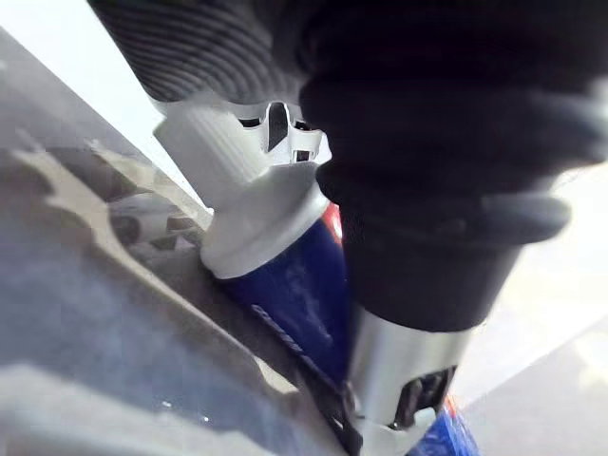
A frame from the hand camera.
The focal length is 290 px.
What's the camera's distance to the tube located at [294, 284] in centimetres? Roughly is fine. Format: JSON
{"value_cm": 8}

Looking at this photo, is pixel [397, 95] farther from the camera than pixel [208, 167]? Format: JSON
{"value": false}

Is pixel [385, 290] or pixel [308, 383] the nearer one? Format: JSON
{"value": "pixel [385, 290]"}

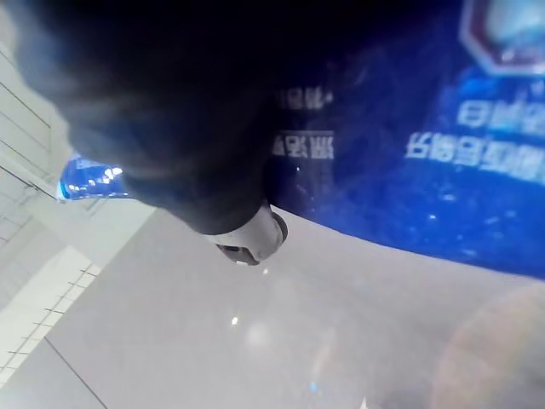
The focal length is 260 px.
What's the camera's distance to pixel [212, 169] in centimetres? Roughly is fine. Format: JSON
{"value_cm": 6}

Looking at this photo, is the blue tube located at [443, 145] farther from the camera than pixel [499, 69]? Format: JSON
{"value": true}

